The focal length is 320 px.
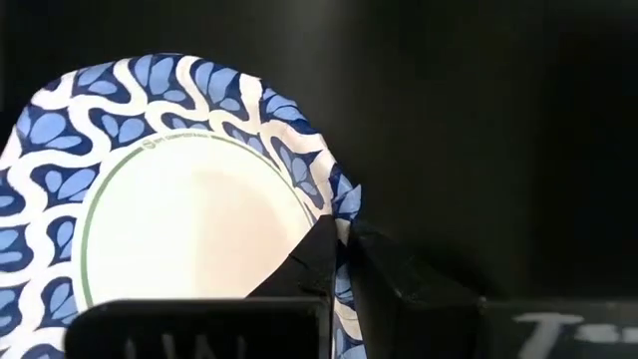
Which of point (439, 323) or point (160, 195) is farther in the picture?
point (160, 195)

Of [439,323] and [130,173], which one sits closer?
[439,323]

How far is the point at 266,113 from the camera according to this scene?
0.112 m

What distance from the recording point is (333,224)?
97 mm

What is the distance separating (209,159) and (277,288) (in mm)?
86

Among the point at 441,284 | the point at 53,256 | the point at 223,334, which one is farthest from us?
the point at 53,256

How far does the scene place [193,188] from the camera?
0.136 metres

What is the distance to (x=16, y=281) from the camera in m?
0.124

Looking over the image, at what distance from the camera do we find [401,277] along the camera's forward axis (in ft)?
0.218

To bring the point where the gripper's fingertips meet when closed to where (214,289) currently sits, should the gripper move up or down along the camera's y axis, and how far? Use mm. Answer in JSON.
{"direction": "down", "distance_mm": 28}

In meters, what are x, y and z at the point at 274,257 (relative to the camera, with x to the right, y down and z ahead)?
(-0.017, 0.033, 0.134)

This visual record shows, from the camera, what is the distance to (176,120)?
0.428 ft

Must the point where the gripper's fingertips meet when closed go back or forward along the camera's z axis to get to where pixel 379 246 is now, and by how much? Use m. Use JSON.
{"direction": "back", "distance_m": 0.027}

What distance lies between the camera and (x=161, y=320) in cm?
3.4

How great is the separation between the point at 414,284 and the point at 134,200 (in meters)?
0.122

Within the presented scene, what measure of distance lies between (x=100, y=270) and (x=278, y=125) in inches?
3.90

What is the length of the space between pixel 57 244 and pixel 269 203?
88 mm

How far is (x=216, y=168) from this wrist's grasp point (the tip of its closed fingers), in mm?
62

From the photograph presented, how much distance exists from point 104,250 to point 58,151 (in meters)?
0.045

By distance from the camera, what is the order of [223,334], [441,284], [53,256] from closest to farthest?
[223,334] < [441,284] < [53,256]

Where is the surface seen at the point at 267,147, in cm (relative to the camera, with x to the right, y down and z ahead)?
(-1.8, -1.2, 12.4)

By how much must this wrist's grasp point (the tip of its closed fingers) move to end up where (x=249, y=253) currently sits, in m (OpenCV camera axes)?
(-0.038, 0.013, 0.026)

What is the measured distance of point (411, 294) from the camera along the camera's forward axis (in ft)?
0.197

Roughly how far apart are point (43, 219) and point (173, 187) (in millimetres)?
52

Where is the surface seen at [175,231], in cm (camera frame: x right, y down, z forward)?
(-5.9, 2.3, 13.7)

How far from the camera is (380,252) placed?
78 millimetres
